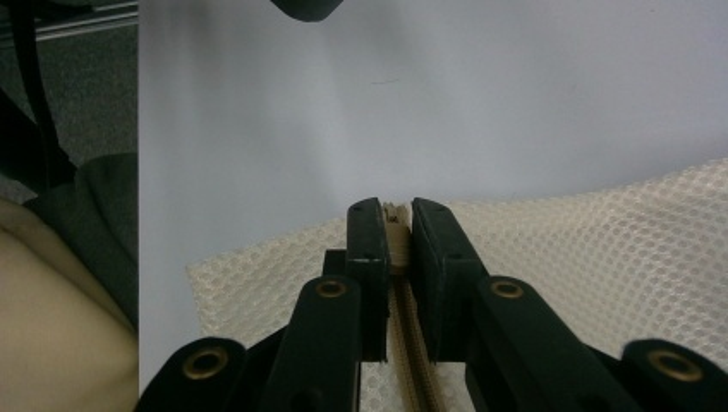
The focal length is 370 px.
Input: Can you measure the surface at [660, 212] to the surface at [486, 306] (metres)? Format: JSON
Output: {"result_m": 0.113}
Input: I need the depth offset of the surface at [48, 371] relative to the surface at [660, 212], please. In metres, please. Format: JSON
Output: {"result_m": 0.047}
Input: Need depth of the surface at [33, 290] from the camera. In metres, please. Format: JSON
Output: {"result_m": 0.189}
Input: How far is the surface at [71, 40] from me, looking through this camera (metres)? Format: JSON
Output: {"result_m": 1.002}
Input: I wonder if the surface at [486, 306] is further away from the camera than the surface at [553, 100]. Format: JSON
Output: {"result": false}
